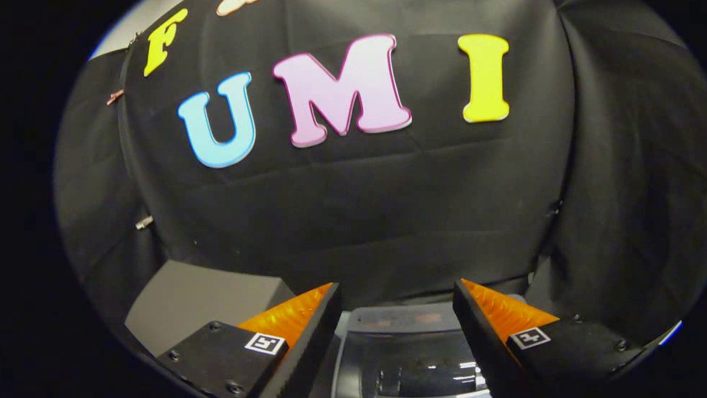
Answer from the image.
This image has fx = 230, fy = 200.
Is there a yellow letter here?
Yes, there is a yellow letter I on the black cloth, and a yellow F at the upper left.
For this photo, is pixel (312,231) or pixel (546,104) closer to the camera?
Pixel (546,104).
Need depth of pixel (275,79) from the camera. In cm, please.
56.8 centimeters.
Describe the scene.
A wide-angle camera looks past two black and orange gripper fingers toward a black cloth backdrop. Colourful letters spelling UMI are on the cloth, with a yellow F at the upper left. Below are a grey box-like object on the left and a dark, shiny object with a grey rim between the fingers.
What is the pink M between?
The pink M is between the blue U and the yellow I.
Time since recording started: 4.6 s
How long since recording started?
4.6 s
